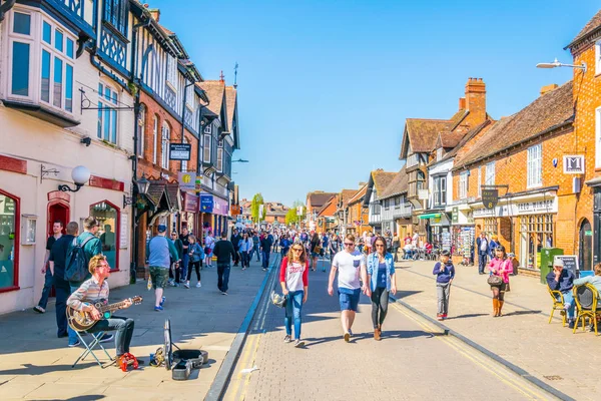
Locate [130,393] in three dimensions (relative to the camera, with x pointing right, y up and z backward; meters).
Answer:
(-1.81, -2.05, -6.22)

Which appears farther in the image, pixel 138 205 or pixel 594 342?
pixel 138 205

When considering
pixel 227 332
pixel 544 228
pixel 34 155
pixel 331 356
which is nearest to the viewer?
pixel 331 356

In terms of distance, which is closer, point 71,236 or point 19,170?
point 71,236

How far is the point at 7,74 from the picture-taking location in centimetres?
1087

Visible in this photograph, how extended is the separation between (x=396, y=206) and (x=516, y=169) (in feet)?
97.6

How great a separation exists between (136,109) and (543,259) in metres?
13.7

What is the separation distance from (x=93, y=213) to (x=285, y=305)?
7.94m

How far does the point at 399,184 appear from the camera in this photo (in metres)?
55.2

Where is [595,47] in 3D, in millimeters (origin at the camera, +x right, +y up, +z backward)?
(9438, 4887, -18703)

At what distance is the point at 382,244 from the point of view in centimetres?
1004

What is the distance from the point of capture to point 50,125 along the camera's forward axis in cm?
1242

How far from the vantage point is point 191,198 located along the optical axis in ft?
90.8

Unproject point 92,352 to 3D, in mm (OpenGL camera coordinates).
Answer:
(-2671, -1950, -7512)

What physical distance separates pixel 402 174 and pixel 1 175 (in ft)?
163

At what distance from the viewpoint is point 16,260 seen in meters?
11.5

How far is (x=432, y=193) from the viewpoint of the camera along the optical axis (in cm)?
4144

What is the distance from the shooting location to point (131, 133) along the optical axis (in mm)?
17891

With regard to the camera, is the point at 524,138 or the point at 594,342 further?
the point at 524,138

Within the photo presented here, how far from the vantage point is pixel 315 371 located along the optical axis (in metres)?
7.64

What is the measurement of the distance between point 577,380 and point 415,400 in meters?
2.36

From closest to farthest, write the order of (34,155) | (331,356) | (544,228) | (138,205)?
1. (331,356)
2. (34,155)
3. (138,205)
4. (544,228)

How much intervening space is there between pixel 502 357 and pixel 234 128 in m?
40.1
